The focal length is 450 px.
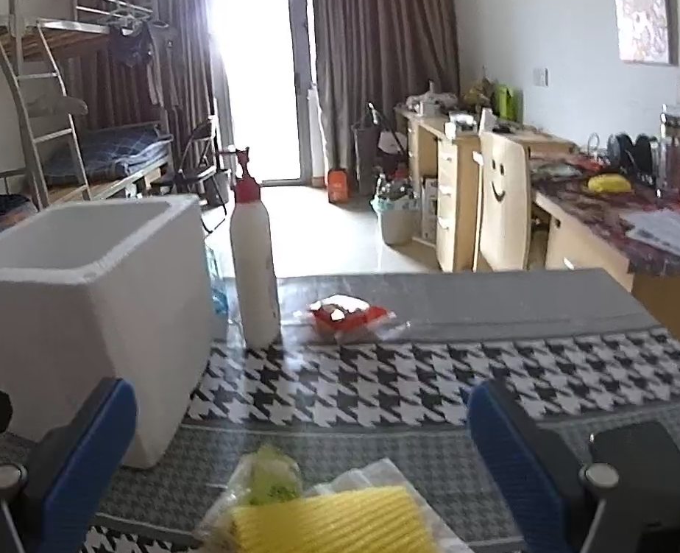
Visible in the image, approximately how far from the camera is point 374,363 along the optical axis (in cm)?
41.7

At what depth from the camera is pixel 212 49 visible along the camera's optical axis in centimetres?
335.2

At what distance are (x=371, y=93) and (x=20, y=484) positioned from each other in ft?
12.369

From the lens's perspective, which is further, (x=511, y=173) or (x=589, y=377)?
(x=511, y=173)

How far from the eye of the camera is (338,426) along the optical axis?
344mm

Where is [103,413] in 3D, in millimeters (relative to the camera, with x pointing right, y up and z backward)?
(-53, -32, -88)

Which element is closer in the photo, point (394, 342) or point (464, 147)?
point (394, 342)

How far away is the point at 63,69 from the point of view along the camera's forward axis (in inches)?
120.88

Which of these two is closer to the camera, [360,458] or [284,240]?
[360,458]

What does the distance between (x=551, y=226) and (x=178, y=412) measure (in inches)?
35.43

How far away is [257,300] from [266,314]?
0.018 m

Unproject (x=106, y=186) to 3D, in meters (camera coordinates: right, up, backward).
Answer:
(-1.522, 0.582, -2.633)

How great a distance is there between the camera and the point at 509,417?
94 millimetres

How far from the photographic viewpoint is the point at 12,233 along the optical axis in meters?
0.315

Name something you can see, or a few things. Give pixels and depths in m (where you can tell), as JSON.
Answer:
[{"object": "houndstooth tablecloth", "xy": [485, 367], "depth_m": 0.403}, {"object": "small red packet", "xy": [344, 315], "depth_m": 0.456}, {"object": "yellow foam net", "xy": [338, 545]}]

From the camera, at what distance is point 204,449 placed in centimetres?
31.8

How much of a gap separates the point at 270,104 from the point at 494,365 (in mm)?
3722

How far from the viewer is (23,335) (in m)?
0.244
